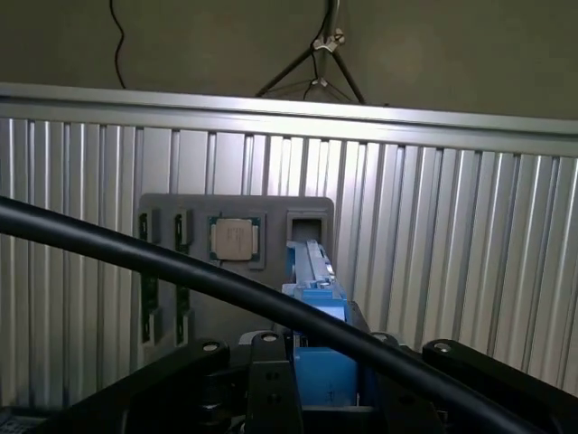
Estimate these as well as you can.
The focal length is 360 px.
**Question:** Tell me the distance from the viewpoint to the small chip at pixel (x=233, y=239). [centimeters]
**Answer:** 36.5cm.

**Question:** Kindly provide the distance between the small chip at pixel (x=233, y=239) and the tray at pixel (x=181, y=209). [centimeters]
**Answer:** 6.2cm.

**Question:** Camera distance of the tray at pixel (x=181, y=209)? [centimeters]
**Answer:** 36.5cm.

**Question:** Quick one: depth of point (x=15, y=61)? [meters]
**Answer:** 1.221m.

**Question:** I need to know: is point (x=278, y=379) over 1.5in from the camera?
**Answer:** Yes.

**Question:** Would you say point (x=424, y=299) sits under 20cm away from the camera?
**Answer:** No.

